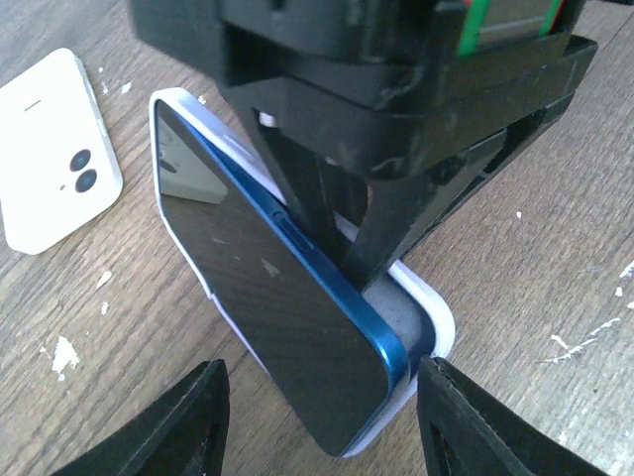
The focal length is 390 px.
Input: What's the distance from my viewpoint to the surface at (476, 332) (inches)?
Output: 5.9 inches
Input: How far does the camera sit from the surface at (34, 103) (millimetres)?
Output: 264 millimetres
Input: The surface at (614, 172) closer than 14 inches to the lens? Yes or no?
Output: yes
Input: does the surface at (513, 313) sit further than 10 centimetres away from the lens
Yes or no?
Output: yes
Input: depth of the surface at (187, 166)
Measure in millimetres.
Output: 149 millimetres
